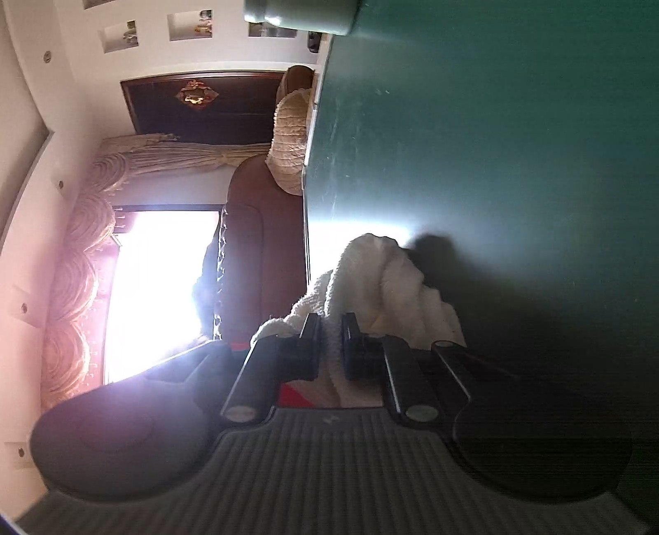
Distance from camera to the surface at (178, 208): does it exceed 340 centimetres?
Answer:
no
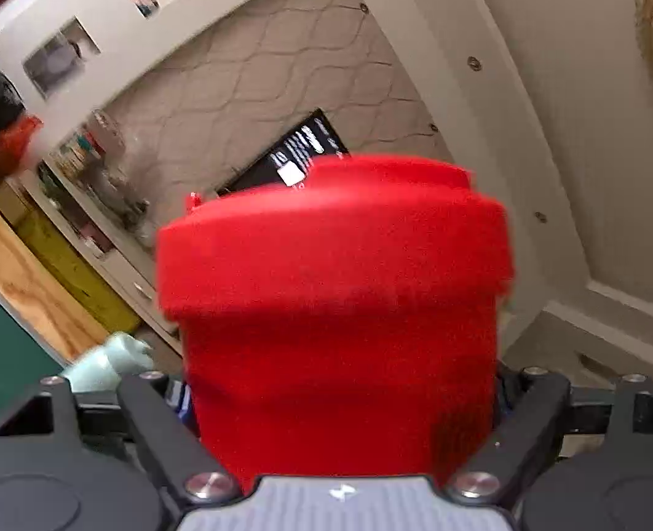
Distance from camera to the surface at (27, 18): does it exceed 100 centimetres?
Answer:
yes
